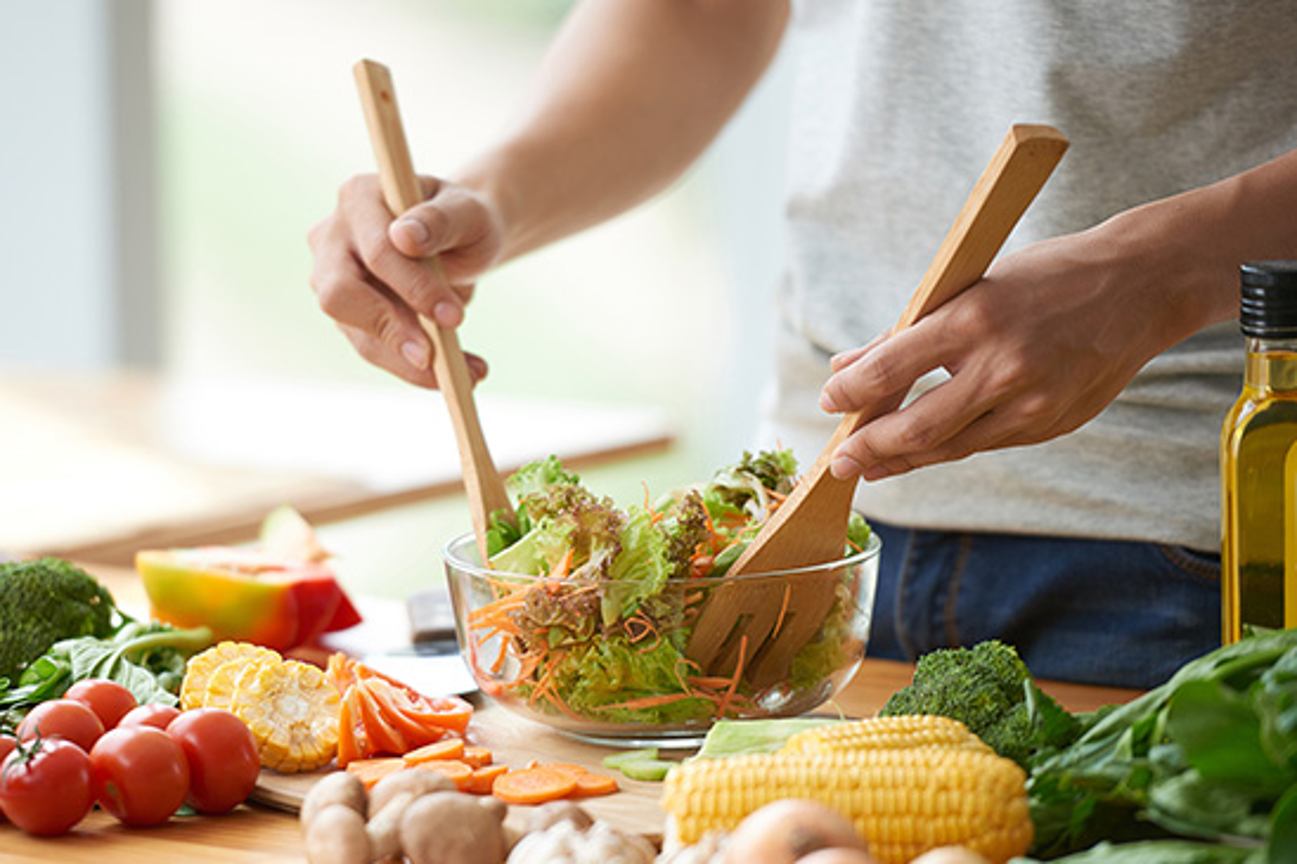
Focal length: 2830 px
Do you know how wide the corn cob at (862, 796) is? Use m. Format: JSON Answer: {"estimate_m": 0.04}
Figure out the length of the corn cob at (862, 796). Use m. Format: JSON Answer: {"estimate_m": 0.15}
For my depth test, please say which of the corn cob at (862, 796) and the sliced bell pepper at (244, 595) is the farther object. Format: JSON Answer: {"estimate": "sliced bell pepper"}
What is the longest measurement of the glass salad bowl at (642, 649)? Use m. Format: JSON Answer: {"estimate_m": 0.20}
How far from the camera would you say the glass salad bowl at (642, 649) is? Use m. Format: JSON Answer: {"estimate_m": 1.38}
